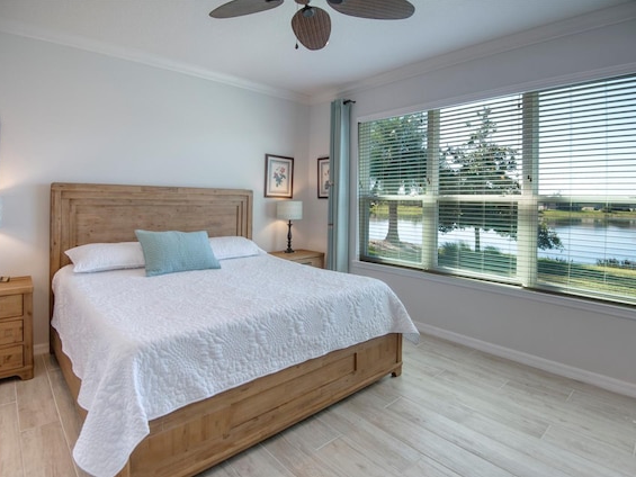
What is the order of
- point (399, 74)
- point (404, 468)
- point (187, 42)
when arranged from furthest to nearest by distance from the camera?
point (399, 74), point (187, 42), point (404, 468)

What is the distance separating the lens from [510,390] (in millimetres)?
2579

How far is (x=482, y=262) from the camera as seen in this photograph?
3324mm

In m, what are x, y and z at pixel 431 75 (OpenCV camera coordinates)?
(1.06, -1.52, 3.53)

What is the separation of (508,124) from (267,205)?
8.51 ft

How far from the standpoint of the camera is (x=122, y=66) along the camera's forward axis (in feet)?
10.7

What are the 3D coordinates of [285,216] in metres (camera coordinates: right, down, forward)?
(-0.38, -0.25, 4.31)

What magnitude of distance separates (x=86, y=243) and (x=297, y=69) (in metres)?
2.51

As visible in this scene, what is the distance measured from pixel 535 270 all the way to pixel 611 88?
137 centimetres

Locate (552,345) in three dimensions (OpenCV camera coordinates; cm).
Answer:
(178, 82, 289)

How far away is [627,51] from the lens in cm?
253

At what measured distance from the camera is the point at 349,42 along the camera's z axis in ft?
10.1

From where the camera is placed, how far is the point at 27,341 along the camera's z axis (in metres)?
2.56

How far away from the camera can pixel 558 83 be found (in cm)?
279

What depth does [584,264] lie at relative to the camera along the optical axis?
9.04 feet

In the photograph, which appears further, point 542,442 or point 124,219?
point 124,219

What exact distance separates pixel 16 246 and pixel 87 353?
172 centimetres

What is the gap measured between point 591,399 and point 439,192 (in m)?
1.94

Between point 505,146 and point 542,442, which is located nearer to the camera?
point 542,442

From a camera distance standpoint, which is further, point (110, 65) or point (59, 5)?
point (110, 65)

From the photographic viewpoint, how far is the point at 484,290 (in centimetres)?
326

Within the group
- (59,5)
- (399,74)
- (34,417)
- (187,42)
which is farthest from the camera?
(399,74)

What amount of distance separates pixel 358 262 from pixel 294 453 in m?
2.58
